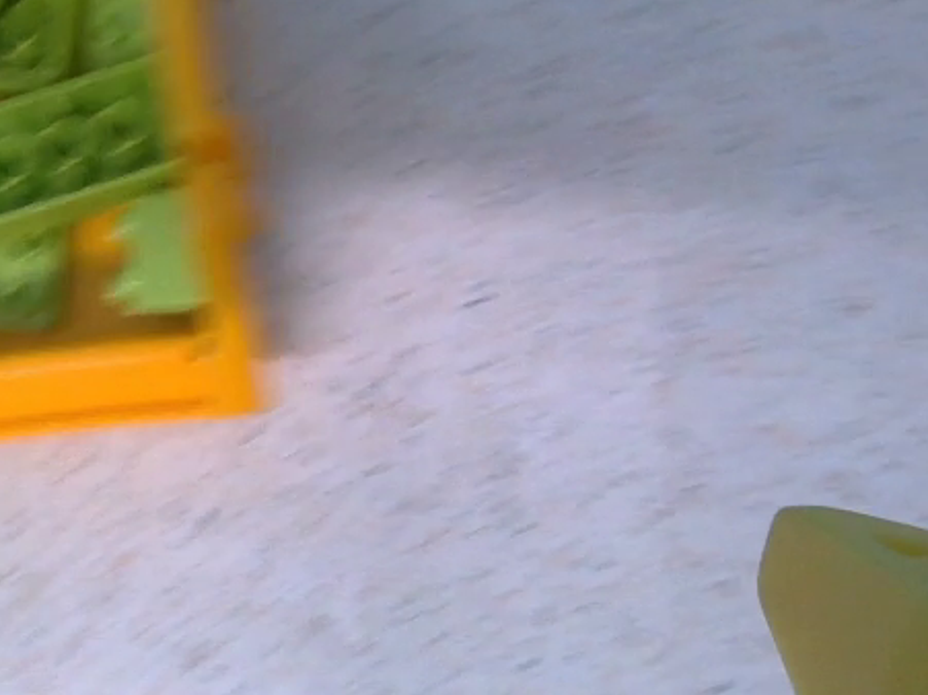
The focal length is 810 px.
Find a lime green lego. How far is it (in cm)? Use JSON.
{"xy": [161, 282], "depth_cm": 21.1}
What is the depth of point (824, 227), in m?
0.243
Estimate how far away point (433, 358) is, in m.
0.240
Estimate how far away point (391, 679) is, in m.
0.224
